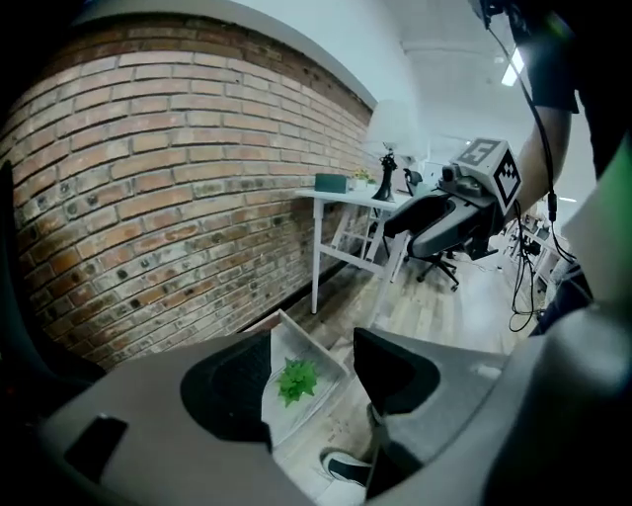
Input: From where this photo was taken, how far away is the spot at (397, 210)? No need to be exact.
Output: 22 centimeters or so.
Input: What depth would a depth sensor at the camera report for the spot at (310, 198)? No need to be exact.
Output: Its depth is about 82 centimeters.
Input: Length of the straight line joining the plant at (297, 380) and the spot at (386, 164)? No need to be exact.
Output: It comes to 74 centimeters.
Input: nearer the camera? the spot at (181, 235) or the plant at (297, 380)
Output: The plant at (297, 380) is the nearer one.
